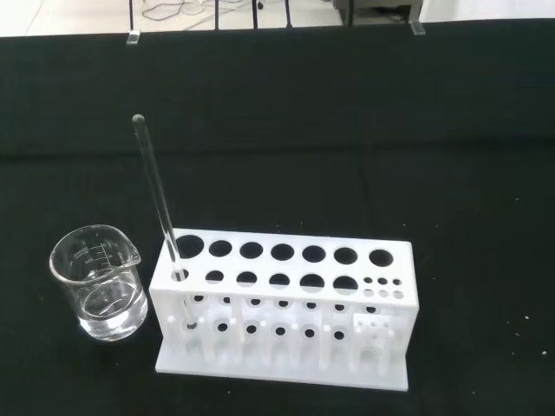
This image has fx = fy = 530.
depth to the surface at 359,205 = 0.642 m
depth to the surface at 467,355 = 0.504 m
depth to the surface at 282,136 = 0.736 m
depth to the surface at 194,282 = 0.456 m
depth to the surface at 59,16 = 2.487 m
depth to the surface at 243,265 = 0.468 m
